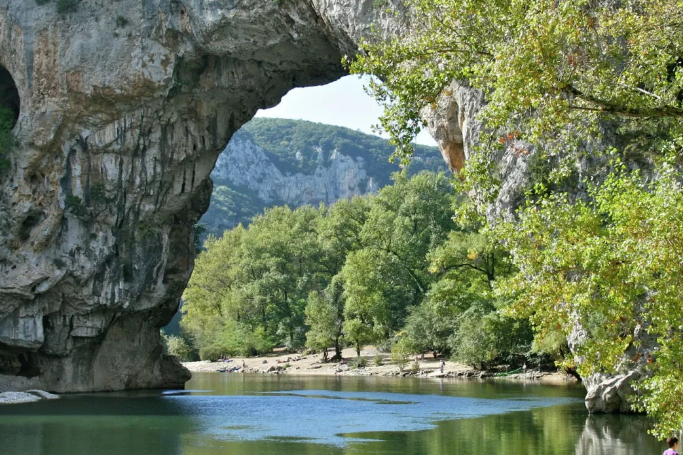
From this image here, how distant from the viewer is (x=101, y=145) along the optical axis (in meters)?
44.8

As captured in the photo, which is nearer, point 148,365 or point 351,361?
point 148,365

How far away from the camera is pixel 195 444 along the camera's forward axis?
23.5 meters

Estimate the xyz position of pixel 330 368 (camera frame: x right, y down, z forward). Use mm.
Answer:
(-888, 11316, 64871)

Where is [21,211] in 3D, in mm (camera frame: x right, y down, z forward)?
(-17207, -828, 44276)

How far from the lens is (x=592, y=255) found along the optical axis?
11.1 meters

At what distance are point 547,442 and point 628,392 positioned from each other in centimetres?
713

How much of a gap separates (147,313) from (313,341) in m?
19.9

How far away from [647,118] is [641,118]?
0.38 meters

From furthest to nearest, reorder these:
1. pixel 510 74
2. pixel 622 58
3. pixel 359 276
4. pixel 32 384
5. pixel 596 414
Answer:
pixel 359 276 > pixel 32 384 > pixel 596 414 > pixel 622 58 > pixel 510 74

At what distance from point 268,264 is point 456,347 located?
3140cm

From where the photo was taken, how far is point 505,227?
13.0 m

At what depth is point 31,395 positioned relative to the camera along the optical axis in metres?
42.2

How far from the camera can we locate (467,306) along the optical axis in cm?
5413

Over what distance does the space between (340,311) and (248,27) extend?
34489mm

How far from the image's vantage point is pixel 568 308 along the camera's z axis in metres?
12.6

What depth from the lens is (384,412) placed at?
31.6 m

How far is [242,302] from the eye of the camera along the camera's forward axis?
76.4 m

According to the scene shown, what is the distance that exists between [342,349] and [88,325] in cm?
2969

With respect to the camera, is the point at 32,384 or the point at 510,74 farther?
the point at 32,384

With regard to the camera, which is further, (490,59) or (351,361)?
(351,361)

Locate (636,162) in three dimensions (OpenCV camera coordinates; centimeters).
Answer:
(999, -221, 2771)

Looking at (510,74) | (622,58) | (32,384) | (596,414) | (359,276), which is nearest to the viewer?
(510,74)
